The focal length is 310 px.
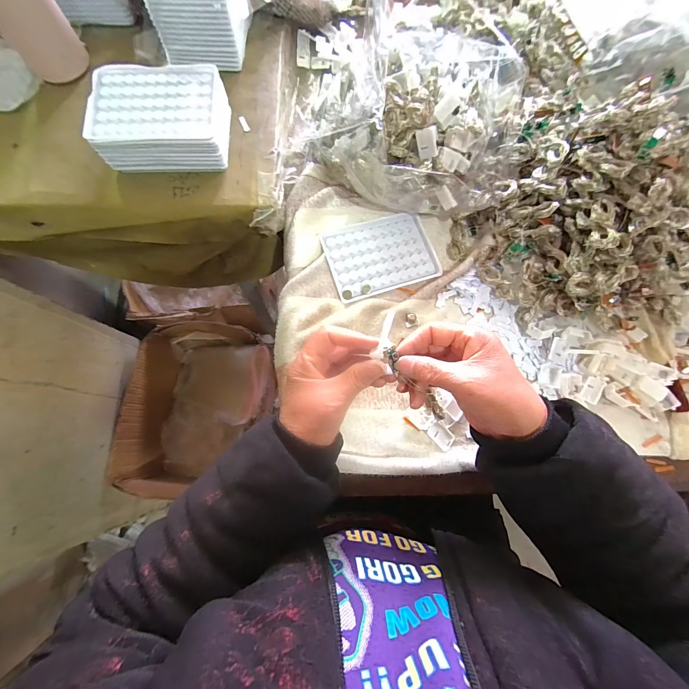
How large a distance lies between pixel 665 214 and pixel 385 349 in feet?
1.043

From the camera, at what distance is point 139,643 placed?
206mm

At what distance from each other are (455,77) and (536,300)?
0.291 m

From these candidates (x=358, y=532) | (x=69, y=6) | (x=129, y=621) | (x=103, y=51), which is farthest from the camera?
(x=103, y=51)

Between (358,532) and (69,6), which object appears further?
(69,6)

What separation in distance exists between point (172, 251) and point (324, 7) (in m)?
0.424

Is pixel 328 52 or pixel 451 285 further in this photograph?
pixel 328 52

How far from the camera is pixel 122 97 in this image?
1.095 ft

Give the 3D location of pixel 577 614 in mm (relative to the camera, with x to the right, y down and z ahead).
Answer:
(152, 176, 205)

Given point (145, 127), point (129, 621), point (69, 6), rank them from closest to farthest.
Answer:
point (129, 621) → point (145, 127) → point (69, 6)

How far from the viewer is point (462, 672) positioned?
0.550ft

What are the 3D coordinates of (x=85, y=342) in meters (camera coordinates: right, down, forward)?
(-0.533, -0.003, 0.647)

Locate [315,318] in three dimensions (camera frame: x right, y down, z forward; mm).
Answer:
(-33, -30, 354)

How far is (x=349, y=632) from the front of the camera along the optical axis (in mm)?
197

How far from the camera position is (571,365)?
0.358 meters

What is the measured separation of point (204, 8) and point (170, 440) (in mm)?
921

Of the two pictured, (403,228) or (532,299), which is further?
(403,228)

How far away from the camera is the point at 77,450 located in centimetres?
62.3

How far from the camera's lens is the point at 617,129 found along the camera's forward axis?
303 millimetres

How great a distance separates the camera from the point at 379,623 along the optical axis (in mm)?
206

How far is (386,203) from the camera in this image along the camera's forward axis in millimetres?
370

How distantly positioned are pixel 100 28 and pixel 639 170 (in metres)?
0.701

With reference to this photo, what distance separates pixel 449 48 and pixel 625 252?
328mm
